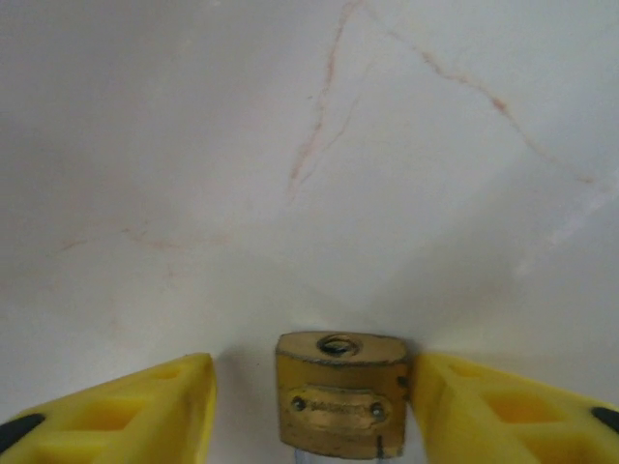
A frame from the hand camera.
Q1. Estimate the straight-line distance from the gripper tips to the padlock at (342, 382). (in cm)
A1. 1.4 centimetres.

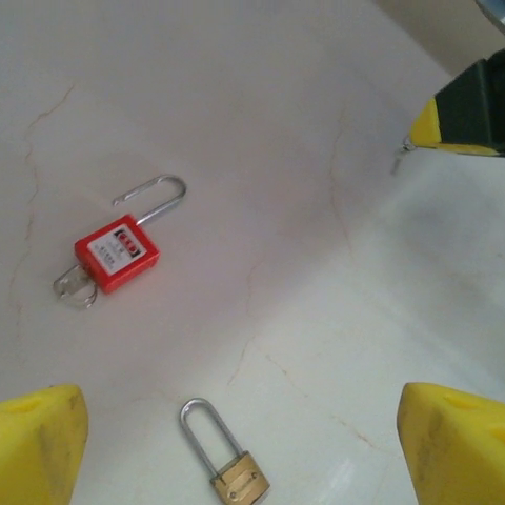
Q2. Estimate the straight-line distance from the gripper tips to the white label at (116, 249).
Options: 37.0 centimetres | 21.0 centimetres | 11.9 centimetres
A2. 21.0 centimetres

